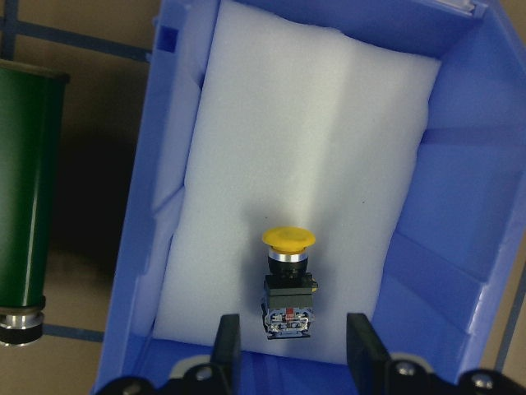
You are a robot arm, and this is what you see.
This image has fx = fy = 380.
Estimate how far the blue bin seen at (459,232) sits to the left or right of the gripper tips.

right 11.0 centimeters

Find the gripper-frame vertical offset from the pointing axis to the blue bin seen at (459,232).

up 2.7 centimeters

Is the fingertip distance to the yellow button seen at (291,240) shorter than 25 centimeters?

yes

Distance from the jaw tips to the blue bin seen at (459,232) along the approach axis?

8.4 centimeters

